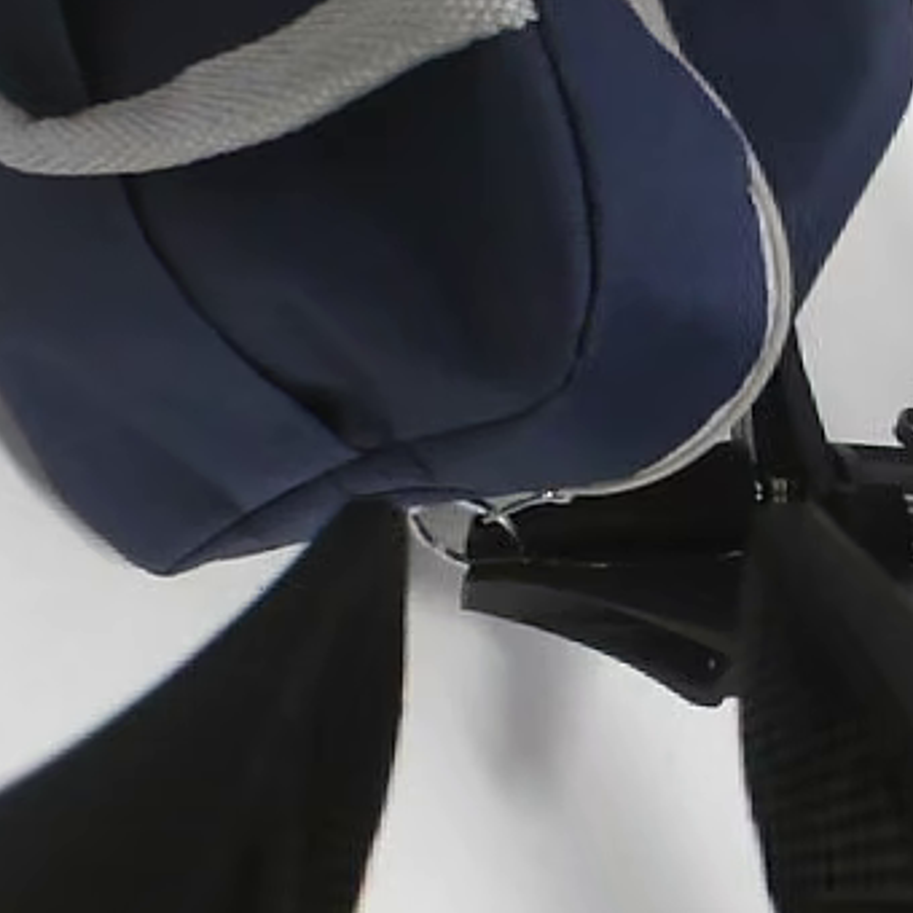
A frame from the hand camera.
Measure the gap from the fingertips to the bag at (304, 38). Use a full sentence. Measured at the fingertips, my distance to the bag at (304, 38) is 118 millimetres.
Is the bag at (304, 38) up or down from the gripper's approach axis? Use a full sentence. To aim directly at the bag at (304, 38), the end effector must shift, in its own frame, up.
